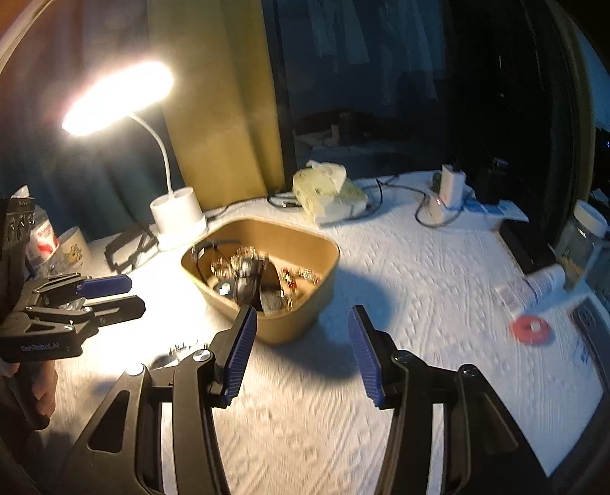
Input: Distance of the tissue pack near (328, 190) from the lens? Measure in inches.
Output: Maybe 13.1 in.
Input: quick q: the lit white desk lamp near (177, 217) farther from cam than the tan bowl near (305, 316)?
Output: yes
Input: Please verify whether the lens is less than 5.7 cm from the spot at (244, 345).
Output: no
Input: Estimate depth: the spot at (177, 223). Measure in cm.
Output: That's 38.2 cm.
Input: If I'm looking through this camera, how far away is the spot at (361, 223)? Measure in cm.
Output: The depth is 35.1 cm.
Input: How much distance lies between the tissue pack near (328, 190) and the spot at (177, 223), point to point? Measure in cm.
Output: ~27.4 cm
